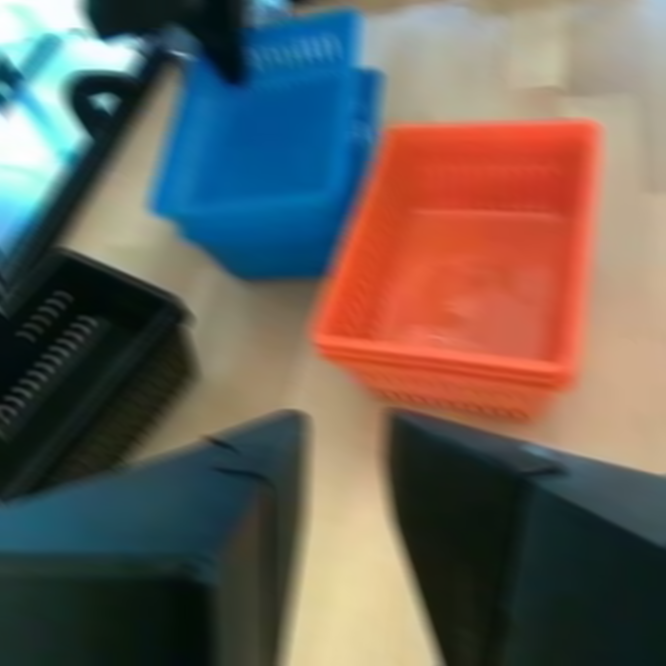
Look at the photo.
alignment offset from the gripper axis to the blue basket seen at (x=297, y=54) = 0.3 inches left, 3.9 inches up
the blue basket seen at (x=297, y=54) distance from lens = 16.3 inches
